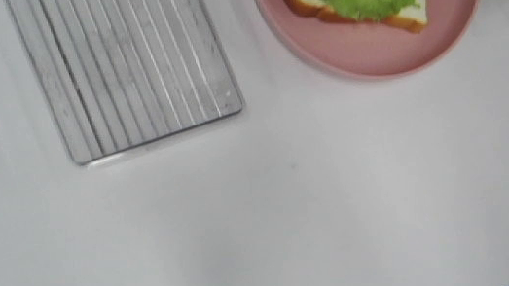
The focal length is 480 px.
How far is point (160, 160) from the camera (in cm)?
40.1
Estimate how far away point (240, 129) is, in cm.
41.4
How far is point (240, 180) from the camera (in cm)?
41.1
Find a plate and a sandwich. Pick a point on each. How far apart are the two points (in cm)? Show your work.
Plate: pixel (353, 49), depth ≈ 43.2 cm
Sandwich: pixel (403, 12), depth ≈ 42.0 cm
Difference in the image plane ≈ 5.0 cm
Depth difference = 43.2 - 42.0 = 1.2 cm
Straight-line distance = √(difference in the image plane² + depth difference²) = √(5.0² + 1.2²) = 5.1 cm
